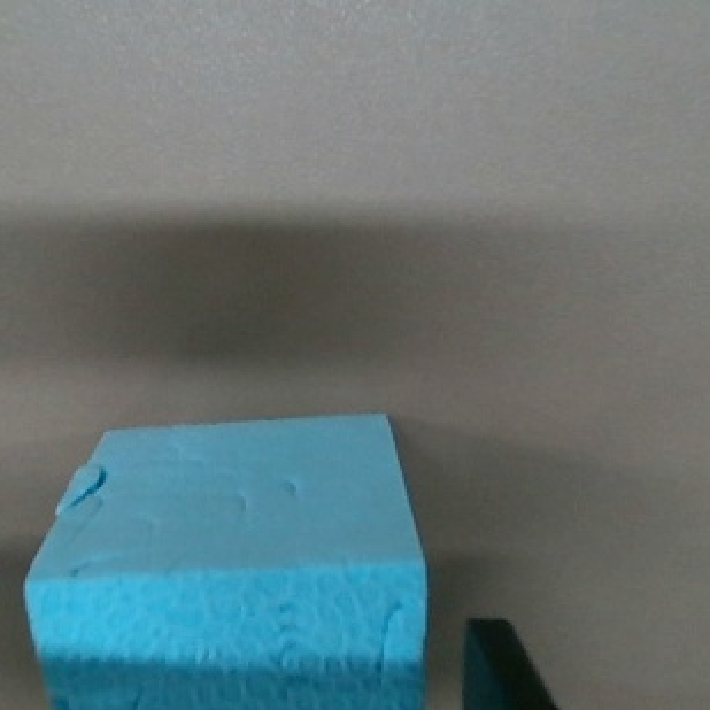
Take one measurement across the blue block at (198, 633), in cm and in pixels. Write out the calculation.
Real size ~ 5.6 cm
Edge pixels: (36, 637), (424, 629)
Size in pixels = sqrt((424 - 36)**2 + (637 - 629)**2) = 388 px
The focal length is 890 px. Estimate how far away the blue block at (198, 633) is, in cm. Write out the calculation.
Depth = focal length * real size / size in pixels = 890 * 5.6 / 388 = 12.8 cm
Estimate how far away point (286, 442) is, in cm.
17.6
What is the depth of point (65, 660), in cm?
12.9
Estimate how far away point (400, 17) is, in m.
0.167
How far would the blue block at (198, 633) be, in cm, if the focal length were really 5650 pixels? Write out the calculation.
Depth = focal length * real size / size in pixels = 5650 * 5.6 / 388 = 81.5 cm
